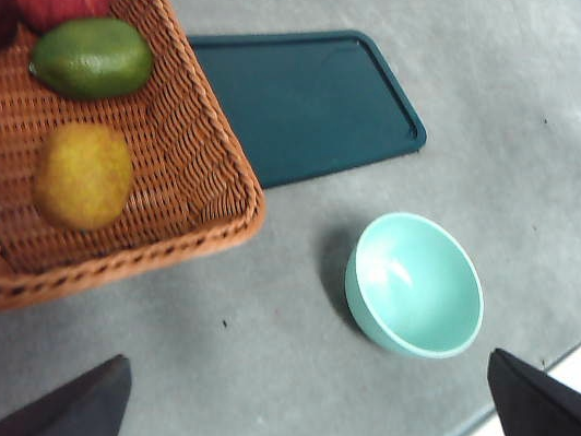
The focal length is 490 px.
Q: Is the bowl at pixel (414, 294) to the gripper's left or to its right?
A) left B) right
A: B
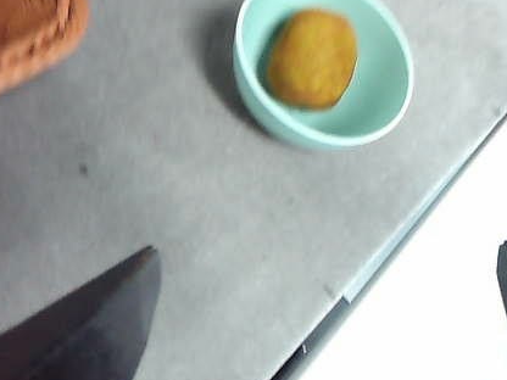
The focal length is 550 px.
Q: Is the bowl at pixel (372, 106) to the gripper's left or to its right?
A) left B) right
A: B
